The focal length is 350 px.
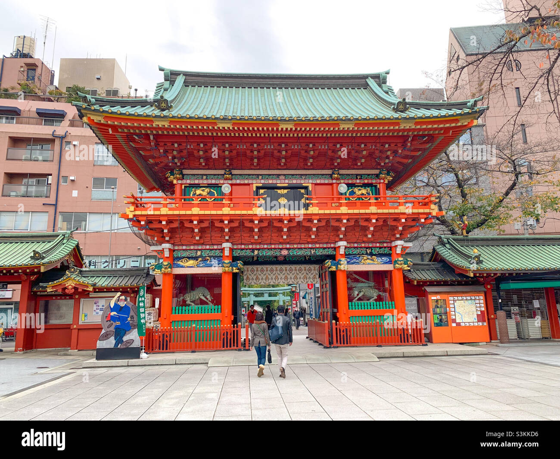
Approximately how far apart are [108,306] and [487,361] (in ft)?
42.9

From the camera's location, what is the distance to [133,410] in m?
6.35

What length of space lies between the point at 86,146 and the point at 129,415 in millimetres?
32121

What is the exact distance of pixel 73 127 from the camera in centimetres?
3306

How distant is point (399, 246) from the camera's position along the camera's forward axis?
1493cm

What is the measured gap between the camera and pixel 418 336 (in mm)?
14203

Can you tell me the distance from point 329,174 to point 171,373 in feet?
34.2

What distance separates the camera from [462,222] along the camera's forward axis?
2077 centimetres

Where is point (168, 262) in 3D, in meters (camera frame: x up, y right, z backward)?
(-1.34, -4.59, -14.27)

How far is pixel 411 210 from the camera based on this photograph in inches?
556

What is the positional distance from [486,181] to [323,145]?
816 inches

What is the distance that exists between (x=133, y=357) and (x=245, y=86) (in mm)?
14474

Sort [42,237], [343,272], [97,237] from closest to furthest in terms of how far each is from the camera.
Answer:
[343,272]
[42,237]
[97,237]

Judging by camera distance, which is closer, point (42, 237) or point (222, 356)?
point (222, 356)

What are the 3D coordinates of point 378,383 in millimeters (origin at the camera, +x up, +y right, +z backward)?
(-3743, 2403, -8414)

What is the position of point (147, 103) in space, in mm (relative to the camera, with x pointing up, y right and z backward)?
(5166, -5467, -14242)

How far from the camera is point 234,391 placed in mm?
7883

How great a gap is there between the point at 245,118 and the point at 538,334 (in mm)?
17002

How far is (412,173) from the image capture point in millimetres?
17312

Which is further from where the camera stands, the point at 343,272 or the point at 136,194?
the point at 136,194

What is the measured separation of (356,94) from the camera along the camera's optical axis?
18328 millimetres

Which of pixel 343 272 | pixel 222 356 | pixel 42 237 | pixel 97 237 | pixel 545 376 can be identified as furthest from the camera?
pixel 97 237

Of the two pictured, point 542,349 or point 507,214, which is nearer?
point 542,349
